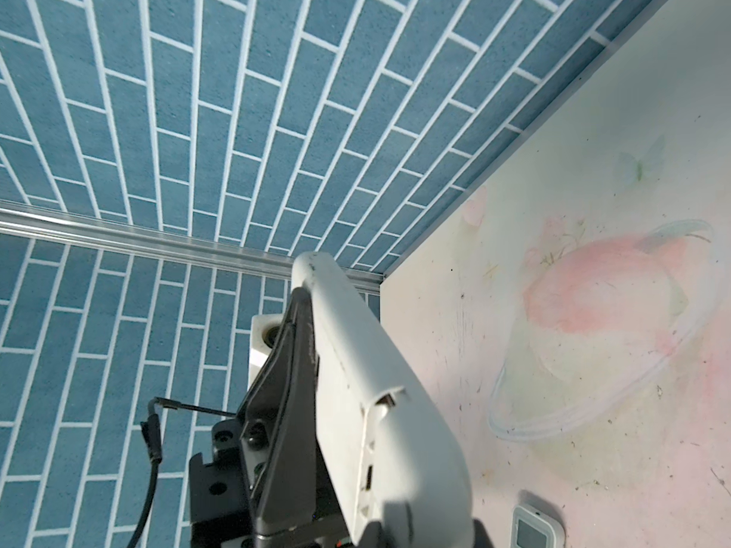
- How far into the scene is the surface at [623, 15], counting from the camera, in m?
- 0.370m
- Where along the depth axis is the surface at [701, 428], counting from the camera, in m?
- 0.233m
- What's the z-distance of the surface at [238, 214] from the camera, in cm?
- 68.0cm
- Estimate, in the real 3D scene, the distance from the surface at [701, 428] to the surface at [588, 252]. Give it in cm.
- 16.1cm
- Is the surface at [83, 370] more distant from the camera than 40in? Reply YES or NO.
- NO
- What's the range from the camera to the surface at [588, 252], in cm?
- 34.6cm
